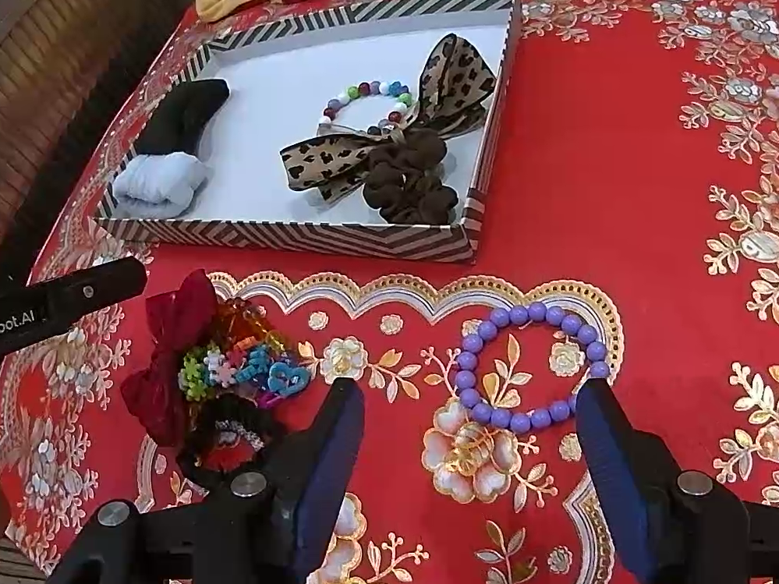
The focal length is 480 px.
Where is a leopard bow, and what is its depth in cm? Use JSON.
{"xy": [330, 163], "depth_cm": 27.8}
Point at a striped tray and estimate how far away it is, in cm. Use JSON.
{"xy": [321, 237], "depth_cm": 25.6}
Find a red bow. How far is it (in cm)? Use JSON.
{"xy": [178, 318], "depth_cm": 25.3}
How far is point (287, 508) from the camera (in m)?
0.073
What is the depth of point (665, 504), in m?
0.072
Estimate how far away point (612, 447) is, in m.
0.092
